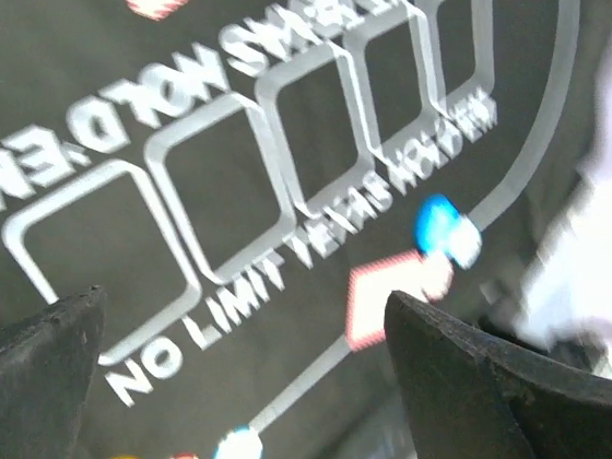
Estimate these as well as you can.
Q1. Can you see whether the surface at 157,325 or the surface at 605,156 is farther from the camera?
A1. The farther one is the surface at 605,156.

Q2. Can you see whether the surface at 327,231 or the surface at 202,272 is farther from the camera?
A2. The farther one is the surface at 327,231.

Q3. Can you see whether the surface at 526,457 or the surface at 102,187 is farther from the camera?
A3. The farther one is the surface at 102,187.

